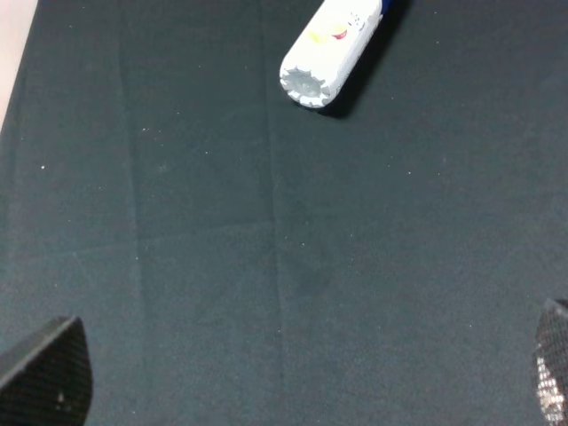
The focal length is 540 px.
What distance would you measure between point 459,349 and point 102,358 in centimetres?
21.8

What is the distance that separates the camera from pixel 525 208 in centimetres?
37.3

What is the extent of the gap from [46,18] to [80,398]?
1.538 ft

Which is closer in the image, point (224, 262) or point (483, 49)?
point (224, 262)

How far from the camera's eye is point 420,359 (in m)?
0.33

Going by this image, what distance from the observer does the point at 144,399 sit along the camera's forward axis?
32.2cm

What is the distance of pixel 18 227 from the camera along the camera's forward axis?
38.4cm

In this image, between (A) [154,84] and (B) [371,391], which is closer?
(B) [371,391]

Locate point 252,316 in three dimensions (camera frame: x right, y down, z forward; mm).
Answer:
(-23, 64, 344)

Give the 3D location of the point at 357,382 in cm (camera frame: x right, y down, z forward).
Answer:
(4.1, 9.8, 32.1)

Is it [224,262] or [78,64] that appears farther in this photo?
[78,64]

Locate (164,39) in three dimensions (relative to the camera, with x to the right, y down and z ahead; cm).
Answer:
(-10.8, -15.4, 47.1)

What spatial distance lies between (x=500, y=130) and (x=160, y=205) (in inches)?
10.13

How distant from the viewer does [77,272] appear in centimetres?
36.5

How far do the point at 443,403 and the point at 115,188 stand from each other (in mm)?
265

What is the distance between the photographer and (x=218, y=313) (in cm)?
34.6

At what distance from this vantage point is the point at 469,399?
313mm

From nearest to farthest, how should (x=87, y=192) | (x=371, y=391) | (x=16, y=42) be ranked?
(x=371, y=391), (x=87, y=192), (x=16, y=42)

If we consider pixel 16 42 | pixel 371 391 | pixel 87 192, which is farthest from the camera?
pixel 16 42

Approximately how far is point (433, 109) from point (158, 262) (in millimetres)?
237

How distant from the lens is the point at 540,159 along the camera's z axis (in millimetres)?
392

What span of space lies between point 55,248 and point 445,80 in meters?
0.32

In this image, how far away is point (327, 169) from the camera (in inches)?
15.62
